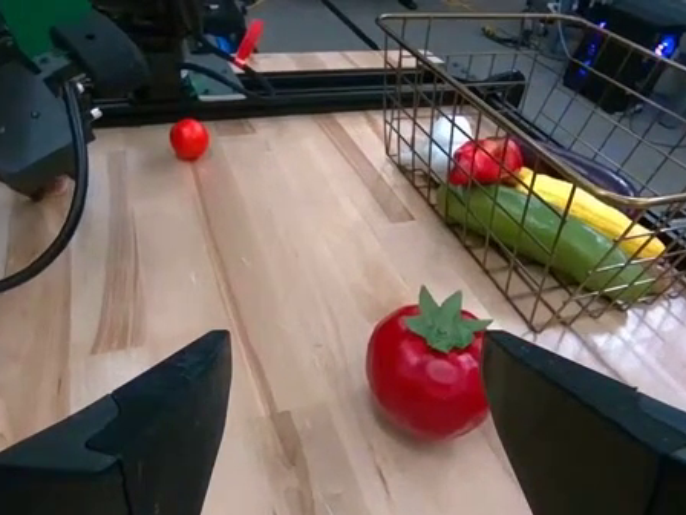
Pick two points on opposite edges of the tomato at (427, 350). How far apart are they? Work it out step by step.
Real size ~ 6.9 cm
Endpoints: (426, 439), (428, 295)
Size in the image = sqrt((428 - 426)**2 + (439 - 295)**2) = 144 px
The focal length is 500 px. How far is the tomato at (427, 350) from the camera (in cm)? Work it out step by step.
Distance = focal length * real size / size in the image = 500 * 6.9 / 144 = 24.0 cm
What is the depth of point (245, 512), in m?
0.229
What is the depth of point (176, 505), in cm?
7.3
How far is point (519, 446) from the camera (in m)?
0.095
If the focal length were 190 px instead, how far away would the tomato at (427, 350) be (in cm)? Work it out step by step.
Distance = focal length * real size / size in the image = 190 * 6.9 / 144 = 9.1 cm
